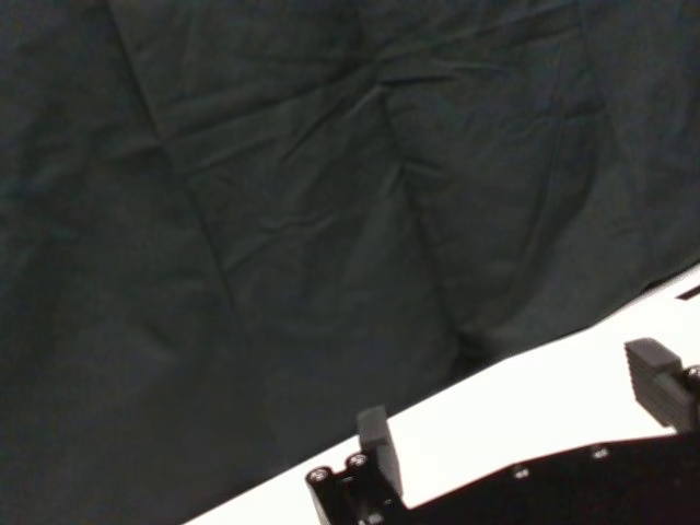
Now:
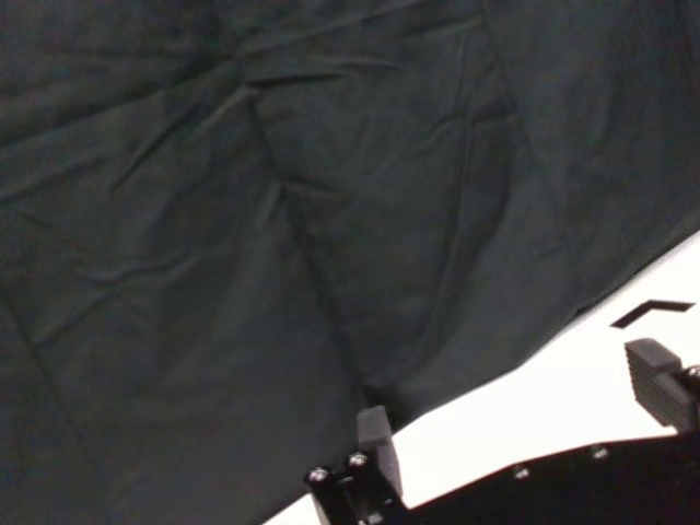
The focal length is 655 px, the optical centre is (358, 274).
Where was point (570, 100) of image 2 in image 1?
[653, 100]
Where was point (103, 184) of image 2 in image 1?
[274, 157]
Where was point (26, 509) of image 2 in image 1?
[208, 389]
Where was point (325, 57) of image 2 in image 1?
[444, 62]
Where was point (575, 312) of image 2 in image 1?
[647, 285]
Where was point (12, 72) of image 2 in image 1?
[220, 74]
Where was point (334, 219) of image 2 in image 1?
[441, 193]
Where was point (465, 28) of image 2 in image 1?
[563, 39]
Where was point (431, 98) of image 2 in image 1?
[529, 97]
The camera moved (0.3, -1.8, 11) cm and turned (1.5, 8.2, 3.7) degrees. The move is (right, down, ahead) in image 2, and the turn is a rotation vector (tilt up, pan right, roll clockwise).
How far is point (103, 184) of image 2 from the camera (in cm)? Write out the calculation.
Match in image 1: (274, 157)
Lens distortion: small
Corrected for the turn = (274, 157) rotated by (-1.5, -8.2, -3.7) degrees = (170, 180)
Disparity in x = 170 - 103 = 67 px
Pixels from centre = 170 - 358 = -188 px
Depth = (focal length * move right - pixels from centre * move ahead) / disparity = (655 * 0.3 - (-188) * 11) / 67 = (196.5 - (-2068)) / 67 = 2264.5 / 67 = 33.8 cm
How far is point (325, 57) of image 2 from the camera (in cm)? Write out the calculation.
Match in image 1: (444, 62)
Lens distortion: small
Corrected for the turn = (444, 62) rotated by (-1.5, -8.2, -3.7) degrees = (336, 80)
Disparity in y = 80 - 57 = 23 px
Pixels from centre = 80 - 274 = -194 px
Depth = (focal length * move down - pixels from centre * move ahead) / disparity = (655 * (-1.8) - (-194) * 11) / 23 = (-1179 - (-2134)) / 23 = 955 / 23 = 41.5 cm
